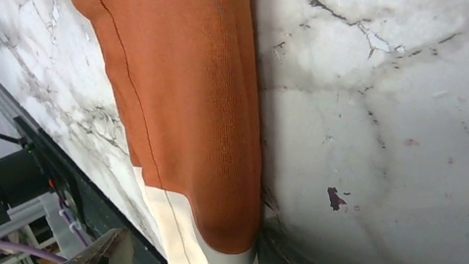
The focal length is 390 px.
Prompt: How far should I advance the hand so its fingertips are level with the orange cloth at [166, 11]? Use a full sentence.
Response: The fingertips would draw even with the orange cloth at [166, 11] after a forward move of 2.2 centimetres.

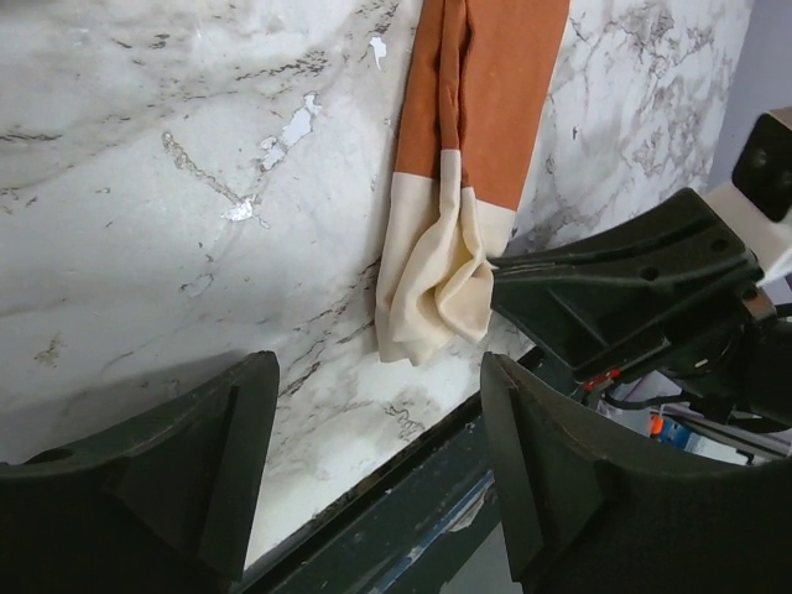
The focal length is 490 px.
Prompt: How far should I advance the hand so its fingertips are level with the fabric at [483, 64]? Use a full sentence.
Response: The fingertips would draw even with the fabric at [483, 64] after a forward move of 10.6 centimetres.

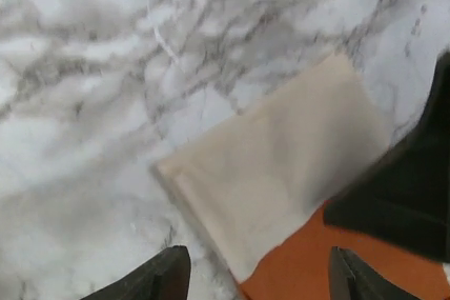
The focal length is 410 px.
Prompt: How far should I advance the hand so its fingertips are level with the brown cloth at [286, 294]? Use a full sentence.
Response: The fingertips would draw even with the brown cloth at [286, 294] after a forward move of 5.2 centimetres.

